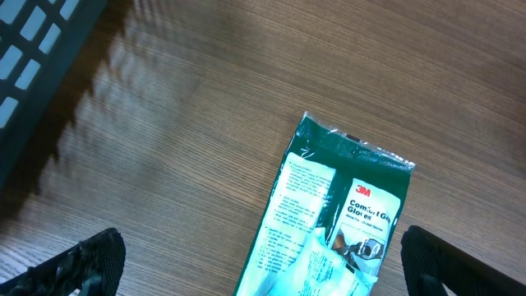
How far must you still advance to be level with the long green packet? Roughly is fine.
6 inches.
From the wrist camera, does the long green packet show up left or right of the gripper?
Right.
